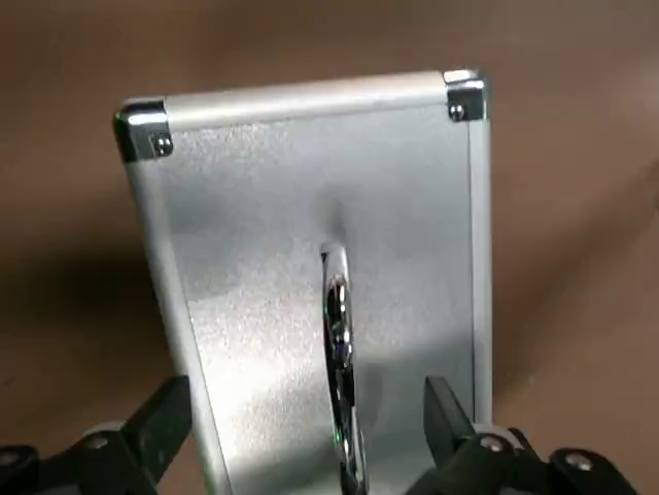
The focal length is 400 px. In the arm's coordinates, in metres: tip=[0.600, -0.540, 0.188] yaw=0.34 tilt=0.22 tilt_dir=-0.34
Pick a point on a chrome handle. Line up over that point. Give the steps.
Chrome handle: at (339, 355)
Spot straight below the gripper: (303, 346)
Error right in the image ≈ 0.012 m
Error up in the image ≈ 0.007 m (as if seen from straight overhead; perspective puts the point's pixel below the landing spot)
Image right, in the arm's axes = (cos(yaw), sin(yaw)) = (cos(0.34), sin(0.34)) = (0.943, 0.333)
Image up, in the arm's axes = (-sin(yaw), cos(yaw)) = (-0.333, 0.943)
Move = error right × image right + error up × image up = 0.012 × (0.943, 0.333) + 0.007 × (-0.333, 0.943) = (0.009, 0.011) m
New position = tip + move = (0.600, -0.540) + (0.009, 0.011) = (0.609, -0.529) m
Distance to move = √(0.009² + 0.011²) = 0.014 m
Lined up already (within 0.02 m)? 0.014 < 0.02, so yes
